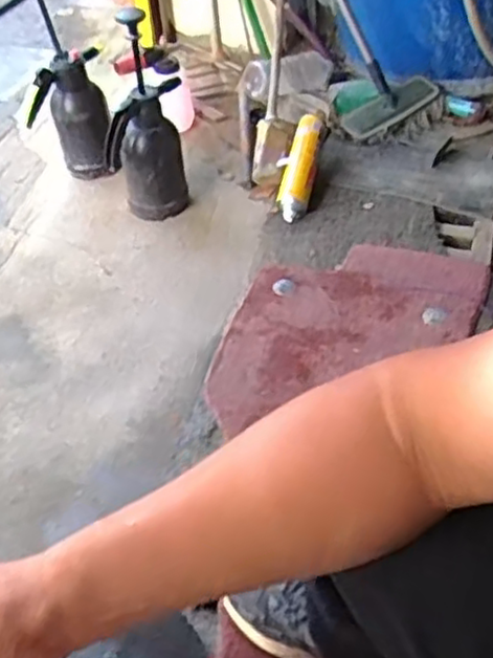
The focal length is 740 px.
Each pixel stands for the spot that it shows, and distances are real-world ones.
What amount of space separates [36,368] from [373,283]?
2.032 feet

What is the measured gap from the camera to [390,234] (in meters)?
1.467

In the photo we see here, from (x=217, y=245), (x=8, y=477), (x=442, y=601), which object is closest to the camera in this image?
(x=442, y=601)

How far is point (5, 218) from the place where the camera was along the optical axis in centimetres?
163.4

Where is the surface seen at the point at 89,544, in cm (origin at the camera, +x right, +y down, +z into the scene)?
(-8.8, 12.0, 43.3)

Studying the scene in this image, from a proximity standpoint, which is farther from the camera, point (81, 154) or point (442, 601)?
point (81, 154)

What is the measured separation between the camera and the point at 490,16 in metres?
1.531

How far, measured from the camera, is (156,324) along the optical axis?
1.365 meters

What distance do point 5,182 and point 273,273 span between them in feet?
2.456

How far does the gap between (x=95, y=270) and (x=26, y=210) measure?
0.307m

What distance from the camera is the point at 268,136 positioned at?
62.46 inches

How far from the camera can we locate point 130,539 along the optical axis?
436 mm

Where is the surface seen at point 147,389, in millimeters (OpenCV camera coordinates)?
(-166, 99, 1257)

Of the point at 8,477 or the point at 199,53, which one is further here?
the point at 199,53

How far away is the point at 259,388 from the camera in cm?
124.2

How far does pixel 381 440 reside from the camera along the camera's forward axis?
16.94 inches

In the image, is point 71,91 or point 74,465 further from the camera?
point 71,91

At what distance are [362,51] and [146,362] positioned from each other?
3.051ft

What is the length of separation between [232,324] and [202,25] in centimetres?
107.5

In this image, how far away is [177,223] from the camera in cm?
155.5

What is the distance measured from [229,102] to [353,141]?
0.391 metres

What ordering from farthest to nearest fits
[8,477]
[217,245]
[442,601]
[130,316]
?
[217,245] → [130,316] → [8,477] → [442,601]

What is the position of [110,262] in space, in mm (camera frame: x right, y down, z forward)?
(-272, -134, 1475)
